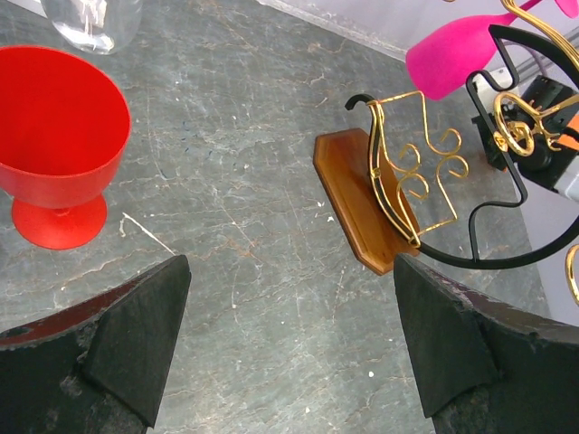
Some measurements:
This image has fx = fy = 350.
<question>In this picture, how far from the camera is the red goblet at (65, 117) in inches? Leave out the unit.</question>
<answer>9.8</answer>
<question>Figure out whether the red goblet lies left or right of the hand.</question>
<answer>left</answer>
